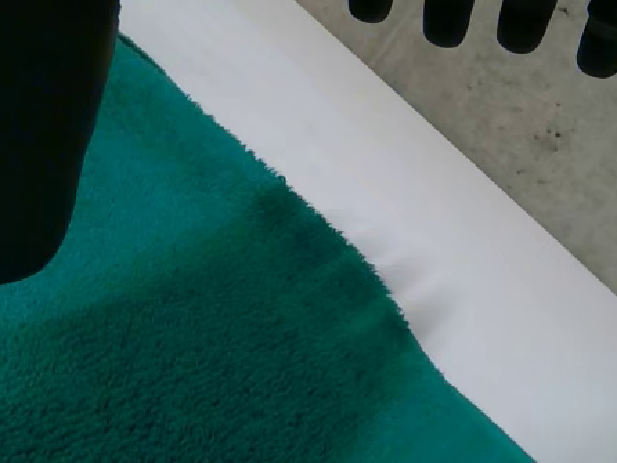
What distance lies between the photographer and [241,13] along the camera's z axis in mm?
505

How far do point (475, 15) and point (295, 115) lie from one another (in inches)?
10.83

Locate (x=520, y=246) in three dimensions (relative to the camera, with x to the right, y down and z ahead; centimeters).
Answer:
(18.0, 1.3, 45.0)

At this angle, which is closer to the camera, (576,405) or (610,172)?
(576,405)

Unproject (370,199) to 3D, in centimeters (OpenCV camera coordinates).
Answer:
(4.0, -2.1, 35.4)

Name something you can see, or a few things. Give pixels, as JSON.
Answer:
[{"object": "green towel", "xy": [119, 394]}]

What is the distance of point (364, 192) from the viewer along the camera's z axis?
1.172 ft

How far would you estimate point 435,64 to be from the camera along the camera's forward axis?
581mm

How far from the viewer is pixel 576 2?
19.48 inches

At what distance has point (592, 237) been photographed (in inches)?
20.42

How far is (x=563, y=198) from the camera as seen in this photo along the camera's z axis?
0.529 metres

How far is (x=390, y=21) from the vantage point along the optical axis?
0.602 metres

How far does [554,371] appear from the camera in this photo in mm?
314

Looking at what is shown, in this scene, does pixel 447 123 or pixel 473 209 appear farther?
pixel 447 123

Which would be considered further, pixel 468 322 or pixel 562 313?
pixel 562 313

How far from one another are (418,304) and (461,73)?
35.8cm

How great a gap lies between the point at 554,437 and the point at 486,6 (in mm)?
438

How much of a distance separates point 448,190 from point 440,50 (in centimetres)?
20.7
